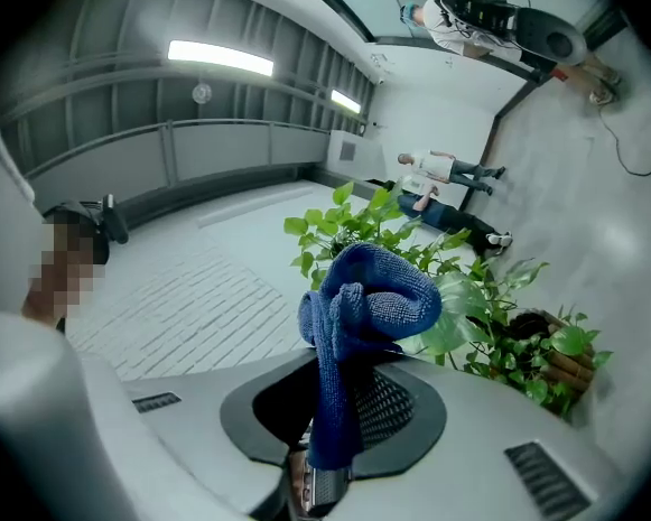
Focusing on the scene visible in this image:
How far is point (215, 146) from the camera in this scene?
1516 millimetres

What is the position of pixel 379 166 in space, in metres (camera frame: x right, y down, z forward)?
(1.467, -2.630, 4.206)

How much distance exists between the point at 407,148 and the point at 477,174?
1938mm

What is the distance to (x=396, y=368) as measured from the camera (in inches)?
2.74

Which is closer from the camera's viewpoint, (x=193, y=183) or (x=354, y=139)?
(x=193, y=183)

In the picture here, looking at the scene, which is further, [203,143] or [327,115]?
[327,115]

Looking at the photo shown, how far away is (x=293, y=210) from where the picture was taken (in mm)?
2012

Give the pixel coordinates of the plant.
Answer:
(483,310)

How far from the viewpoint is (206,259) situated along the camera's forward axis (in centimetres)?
115.5

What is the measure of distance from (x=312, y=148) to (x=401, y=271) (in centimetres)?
327.8

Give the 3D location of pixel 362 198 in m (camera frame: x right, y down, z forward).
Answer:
(0.624, -1.058, 2.752)

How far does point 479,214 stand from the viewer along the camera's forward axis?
2981mm

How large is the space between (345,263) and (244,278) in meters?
1.132

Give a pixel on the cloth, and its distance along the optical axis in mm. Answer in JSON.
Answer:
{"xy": [365, 304], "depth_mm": 88}

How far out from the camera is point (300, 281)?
1.125 meters

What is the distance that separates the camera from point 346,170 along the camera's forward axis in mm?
3336

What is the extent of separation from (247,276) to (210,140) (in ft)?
5.300

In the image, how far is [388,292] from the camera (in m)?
0.090

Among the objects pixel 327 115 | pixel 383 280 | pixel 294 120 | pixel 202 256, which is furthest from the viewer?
pixel 327 115
